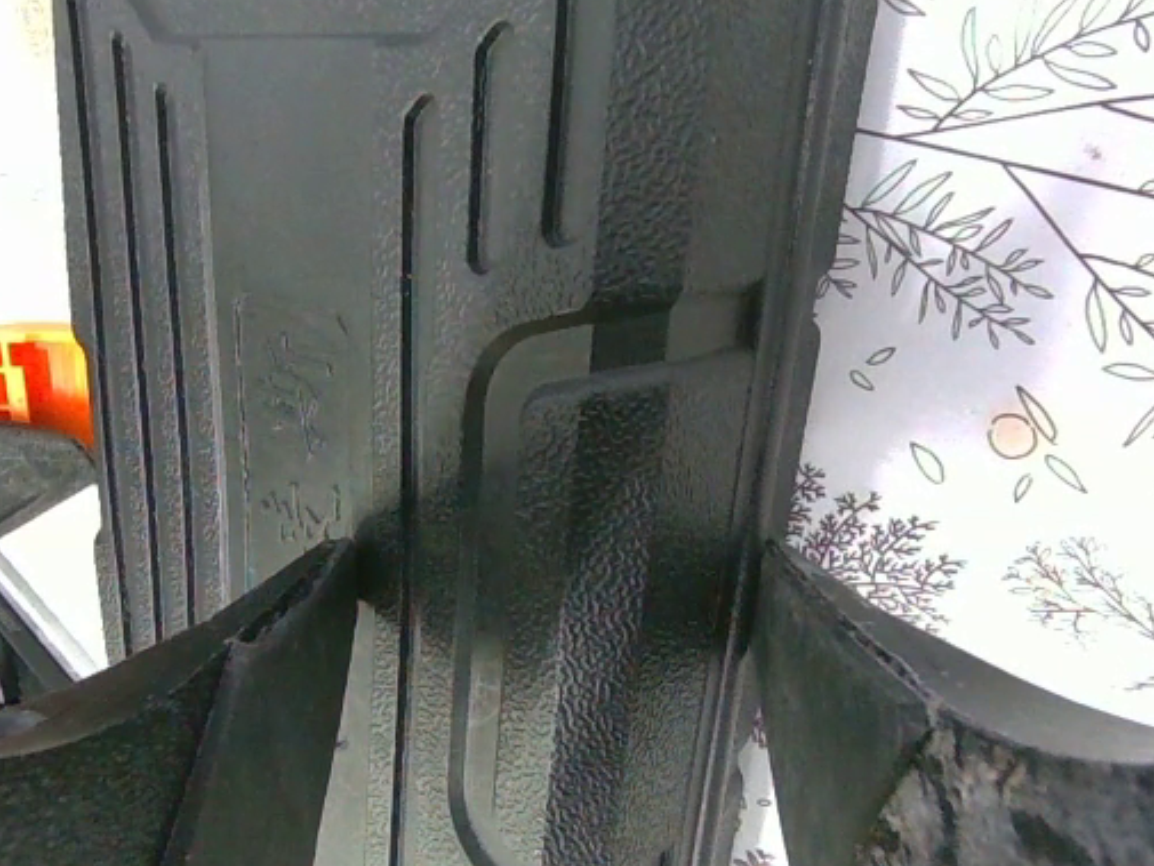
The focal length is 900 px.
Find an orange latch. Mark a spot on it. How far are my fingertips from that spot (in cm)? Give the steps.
Where the fingertips would meet: at (554, 561), depth ≈ 14.9 cm
Orange latch: at (35, 369), depth ≈ 20.7 cm
Forward = object depth − fingertip depth = 20.7 − 14.9 = 5.8 cm
Right of the fingertips ≈ -12.1 cm
Down from the fingertips ≈ -3.7 cm
Distance = √(forward² + right² + down²) = √(5.8² + (-12.1)² + (-3.7)²) = 13.9 cm
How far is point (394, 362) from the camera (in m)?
0.127
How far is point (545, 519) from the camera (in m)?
0.115
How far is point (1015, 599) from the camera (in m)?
0.146
